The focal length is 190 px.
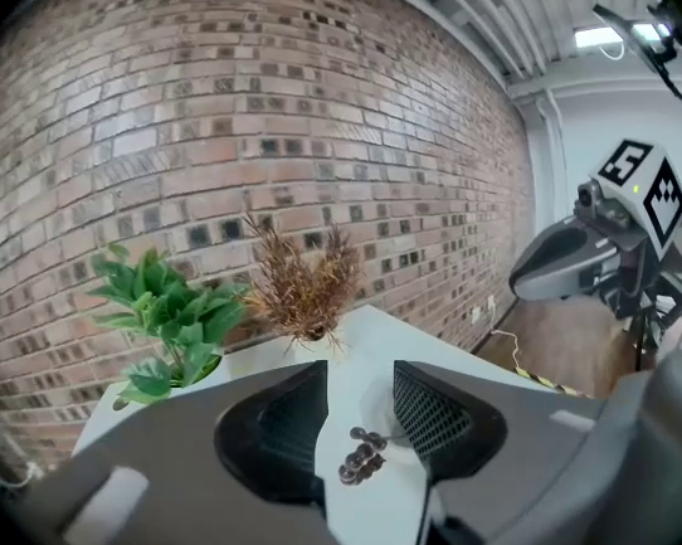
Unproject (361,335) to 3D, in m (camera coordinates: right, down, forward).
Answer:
(0.049, 0.153, 0.443)

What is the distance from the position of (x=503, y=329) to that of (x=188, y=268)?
206.1cm

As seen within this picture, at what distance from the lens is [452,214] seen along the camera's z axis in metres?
0.763

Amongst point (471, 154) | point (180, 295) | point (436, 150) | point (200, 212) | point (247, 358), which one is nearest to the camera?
point (180, 295)

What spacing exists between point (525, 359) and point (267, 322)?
1.633 meters

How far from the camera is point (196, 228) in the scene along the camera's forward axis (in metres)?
0.361

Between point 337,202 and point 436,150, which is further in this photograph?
point 436,150

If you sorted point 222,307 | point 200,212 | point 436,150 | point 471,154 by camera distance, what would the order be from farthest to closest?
point 471,154 > point 436,150 > point 200,212 > point 222,307

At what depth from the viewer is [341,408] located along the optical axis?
255 millimetres

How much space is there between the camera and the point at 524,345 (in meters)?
1.040

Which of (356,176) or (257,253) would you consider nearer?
(257,253)

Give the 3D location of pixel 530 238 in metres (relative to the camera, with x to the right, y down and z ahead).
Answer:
(2.318, -0.431, 1.685)

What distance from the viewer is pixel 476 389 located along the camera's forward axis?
0.058m

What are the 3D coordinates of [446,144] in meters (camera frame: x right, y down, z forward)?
(0.465, -0.587, 0.688)

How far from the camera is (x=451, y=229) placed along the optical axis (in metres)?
0.772

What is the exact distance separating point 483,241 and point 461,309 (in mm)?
445

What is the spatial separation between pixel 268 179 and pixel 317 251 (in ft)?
0.709

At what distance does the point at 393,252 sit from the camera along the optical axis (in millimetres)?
625

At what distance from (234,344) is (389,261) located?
518 millimetres

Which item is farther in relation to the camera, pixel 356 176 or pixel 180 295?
pixel 356 176

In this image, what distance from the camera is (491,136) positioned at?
92.1 centimetres

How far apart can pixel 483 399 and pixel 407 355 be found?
0.330 m

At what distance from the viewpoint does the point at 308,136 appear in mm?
435
